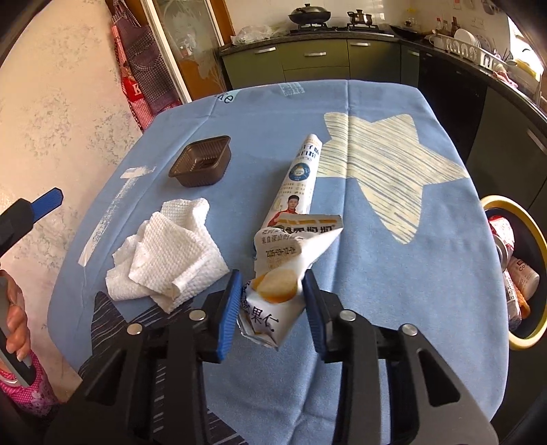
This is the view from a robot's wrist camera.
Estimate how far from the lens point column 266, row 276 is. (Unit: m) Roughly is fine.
About 0.11 m from the camera.
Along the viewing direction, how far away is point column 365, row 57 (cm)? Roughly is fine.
It's about 98 cm away.
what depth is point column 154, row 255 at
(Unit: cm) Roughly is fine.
The depth is 18 cm.
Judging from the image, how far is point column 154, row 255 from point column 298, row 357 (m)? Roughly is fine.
Somewhere around 0.15 m.
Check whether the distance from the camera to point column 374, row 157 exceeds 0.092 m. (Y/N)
Y
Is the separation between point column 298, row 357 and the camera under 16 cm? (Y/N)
Y
